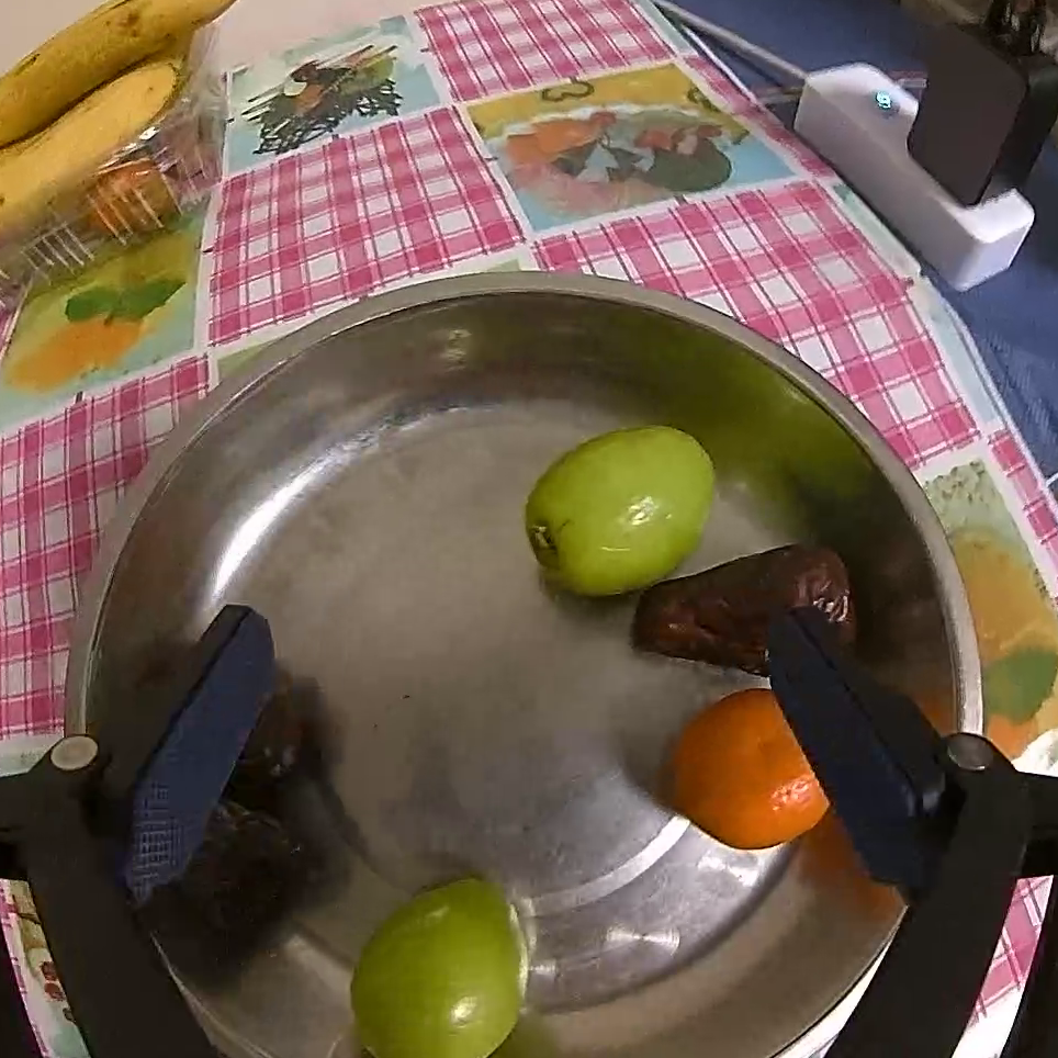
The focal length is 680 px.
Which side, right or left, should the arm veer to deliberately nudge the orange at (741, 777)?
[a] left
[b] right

b

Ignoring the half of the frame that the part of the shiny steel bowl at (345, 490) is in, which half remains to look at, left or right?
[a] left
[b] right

b

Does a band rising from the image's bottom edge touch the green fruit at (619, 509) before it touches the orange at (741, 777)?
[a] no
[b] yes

a

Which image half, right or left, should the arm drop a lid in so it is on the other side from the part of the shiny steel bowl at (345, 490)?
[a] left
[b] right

b

